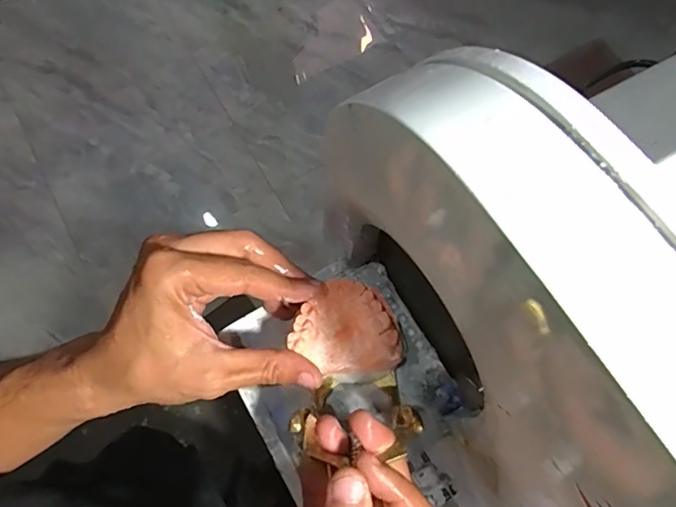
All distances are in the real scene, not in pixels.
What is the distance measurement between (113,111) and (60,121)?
0.155m

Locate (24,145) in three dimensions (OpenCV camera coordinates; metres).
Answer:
(-0.956, -0.331, 1.531)

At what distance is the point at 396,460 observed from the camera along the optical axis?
0.811ft

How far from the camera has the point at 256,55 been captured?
1.640 metres

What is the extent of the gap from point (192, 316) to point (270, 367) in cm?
5.1

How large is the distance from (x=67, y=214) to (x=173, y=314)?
1.449 meters

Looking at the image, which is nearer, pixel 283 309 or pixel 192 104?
pixel 283 309

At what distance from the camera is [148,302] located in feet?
0.855

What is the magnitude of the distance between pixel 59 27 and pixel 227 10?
59.3 centimetres

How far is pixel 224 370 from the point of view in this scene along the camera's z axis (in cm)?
27.2

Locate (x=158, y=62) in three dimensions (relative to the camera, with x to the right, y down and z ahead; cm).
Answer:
(-62.1, -66.0, 173.2)

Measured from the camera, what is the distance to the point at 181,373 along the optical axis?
26.8cm

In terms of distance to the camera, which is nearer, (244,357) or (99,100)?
(244,357)

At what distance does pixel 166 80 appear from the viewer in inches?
63.67

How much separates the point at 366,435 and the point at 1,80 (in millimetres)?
1836

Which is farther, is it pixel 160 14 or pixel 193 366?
pixel 160 14

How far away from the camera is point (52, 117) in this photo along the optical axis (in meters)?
1.547

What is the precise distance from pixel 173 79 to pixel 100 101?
238mm

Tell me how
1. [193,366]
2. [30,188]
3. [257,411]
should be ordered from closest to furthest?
[193,366]
[257,411]
[30,188]

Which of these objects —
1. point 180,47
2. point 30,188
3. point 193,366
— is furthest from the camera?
point 180,47

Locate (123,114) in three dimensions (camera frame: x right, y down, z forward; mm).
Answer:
(-670, -434, 1571)

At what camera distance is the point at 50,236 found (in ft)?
4.934

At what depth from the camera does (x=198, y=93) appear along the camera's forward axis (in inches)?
62.54
